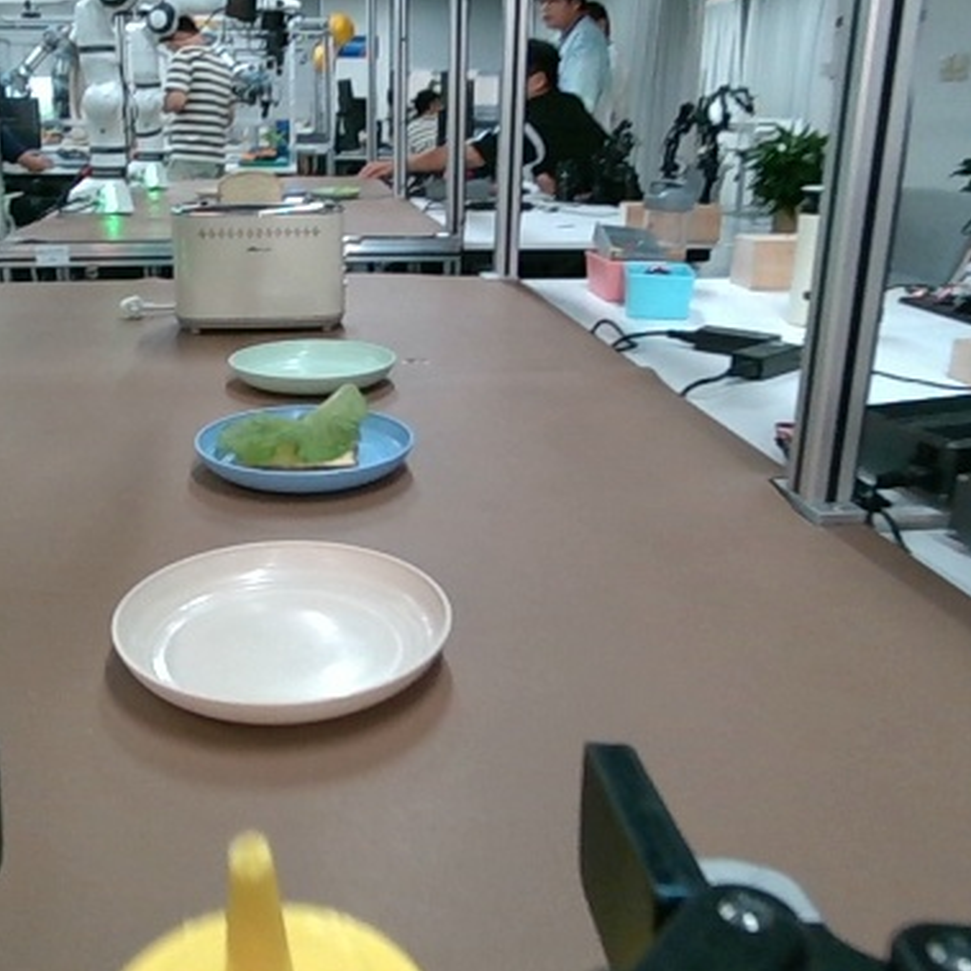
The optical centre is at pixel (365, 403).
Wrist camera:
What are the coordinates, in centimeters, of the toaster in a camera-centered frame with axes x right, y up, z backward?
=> (-14.8, 19.7, -140.7)
